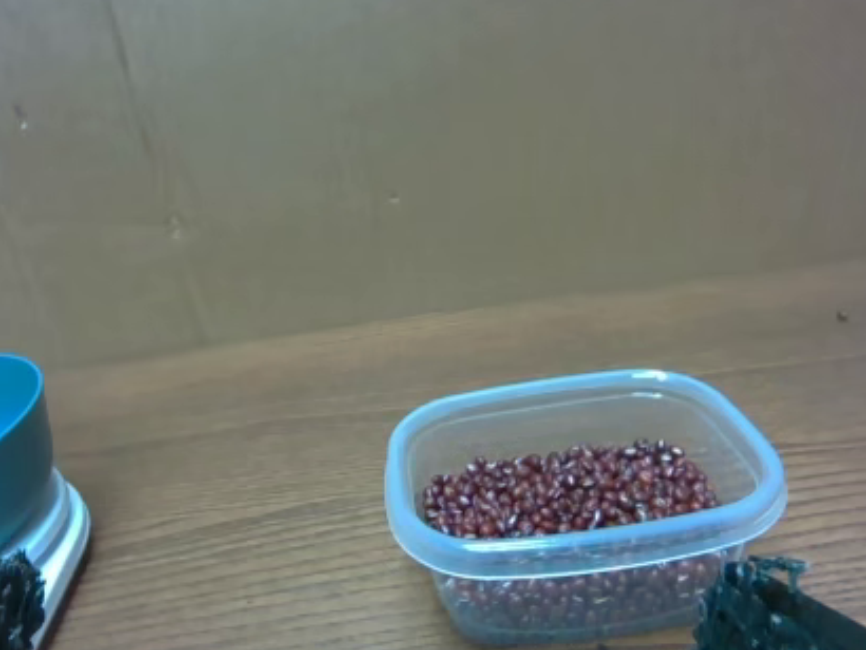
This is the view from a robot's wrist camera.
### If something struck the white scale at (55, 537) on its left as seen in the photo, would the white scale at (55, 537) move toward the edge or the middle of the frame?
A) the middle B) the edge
A)

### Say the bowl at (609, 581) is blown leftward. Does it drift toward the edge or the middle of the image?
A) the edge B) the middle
B)

